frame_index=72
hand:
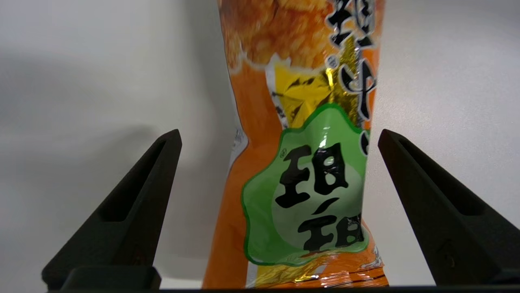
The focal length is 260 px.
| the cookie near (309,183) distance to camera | 98 mm |
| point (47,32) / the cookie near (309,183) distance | 160 mm |
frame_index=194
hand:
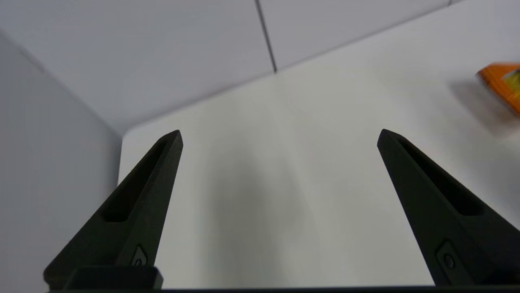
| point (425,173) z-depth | 93 mm |
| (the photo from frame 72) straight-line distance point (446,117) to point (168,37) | 181 mm |
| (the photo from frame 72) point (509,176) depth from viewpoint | 182 mm |
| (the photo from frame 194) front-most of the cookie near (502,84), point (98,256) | Point (98,256) |
